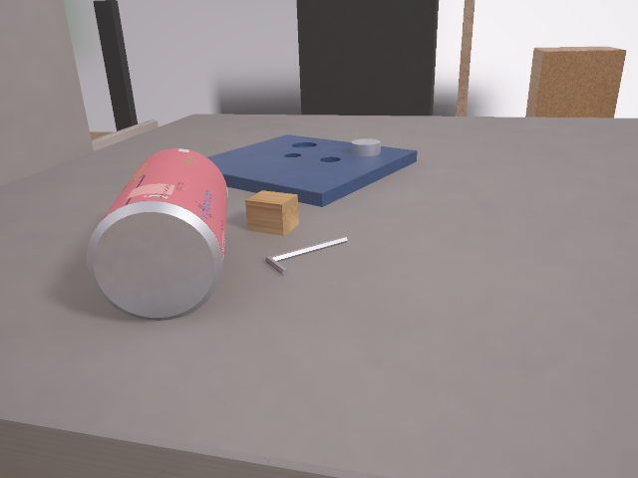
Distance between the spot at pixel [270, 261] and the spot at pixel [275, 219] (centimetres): 5.3
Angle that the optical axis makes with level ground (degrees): 23
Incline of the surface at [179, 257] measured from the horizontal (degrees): 90
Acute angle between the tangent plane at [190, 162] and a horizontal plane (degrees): 24
